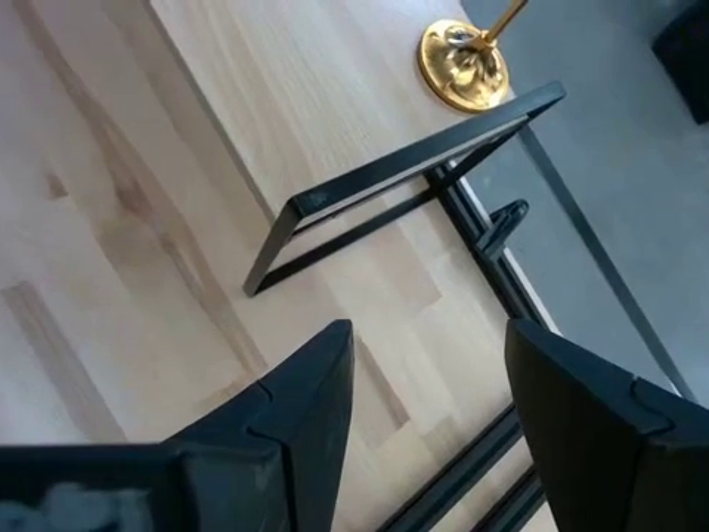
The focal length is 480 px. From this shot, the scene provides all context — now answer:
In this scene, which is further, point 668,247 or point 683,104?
point 683,104

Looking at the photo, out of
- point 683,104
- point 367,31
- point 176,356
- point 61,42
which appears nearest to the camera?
point 367,31

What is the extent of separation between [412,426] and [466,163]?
22.1 cm

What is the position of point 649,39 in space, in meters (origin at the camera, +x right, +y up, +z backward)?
(1.379, 1.062, -2.116)

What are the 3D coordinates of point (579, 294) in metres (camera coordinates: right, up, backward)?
(0.767, -0.098, -1.576)

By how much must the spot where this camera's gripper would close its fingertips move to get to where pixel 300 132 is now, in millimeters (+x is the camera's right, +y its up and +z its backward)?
(-48, 88, -149)

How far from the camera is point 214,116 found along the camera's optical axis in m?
0.245

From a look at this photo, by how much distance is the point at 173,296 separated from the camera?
1.169 feet

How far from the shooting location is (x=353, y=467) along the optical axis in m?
0.366

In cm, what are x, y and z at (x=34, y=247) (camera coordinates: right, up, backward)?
(-21.1, 1.2, -33.5)

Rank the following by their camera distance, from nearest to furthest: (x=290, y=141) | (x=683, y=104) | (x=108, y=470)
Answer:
1. (x=108, y=470)
2. (x=290, y=141)
3. (x=683, y=104)

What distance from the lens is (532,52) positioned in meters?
1.819

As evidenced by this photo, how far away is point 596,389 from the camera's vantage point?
6.9cm

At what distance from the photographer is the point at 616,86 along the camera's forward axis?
1.943m

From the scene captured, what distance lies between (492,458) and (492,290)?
0.495ft

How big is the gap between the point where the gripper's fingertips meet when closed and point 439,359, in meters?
0.317

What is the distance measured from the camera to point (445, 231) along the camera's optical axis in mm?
450

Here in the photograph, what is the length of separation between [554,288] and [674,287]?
60.3cm

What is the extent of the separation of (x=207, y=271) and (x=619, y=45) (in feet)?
7.611

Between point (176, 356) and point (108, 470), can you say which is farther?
point (176, 356)

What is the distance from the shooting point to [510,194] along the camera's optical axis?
1588 mm

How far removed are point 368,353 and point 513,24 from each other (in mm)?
1852

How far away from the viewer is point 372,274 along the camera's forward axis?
1.357 feet

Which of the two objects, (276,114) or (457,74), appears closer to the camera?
(276,114)

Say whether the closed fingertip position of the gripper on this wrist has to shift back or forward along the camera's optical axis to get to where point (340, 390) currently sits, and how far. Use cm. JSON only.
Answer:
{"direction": "back", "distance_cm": 2.1}

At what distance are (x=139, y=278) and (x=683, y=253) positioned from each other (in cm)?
207.5

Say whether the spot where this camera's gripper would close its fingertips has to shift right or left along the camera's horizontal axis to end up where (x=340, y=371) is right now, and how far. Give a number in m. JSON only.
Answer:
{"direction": "left", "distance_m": 0.022}
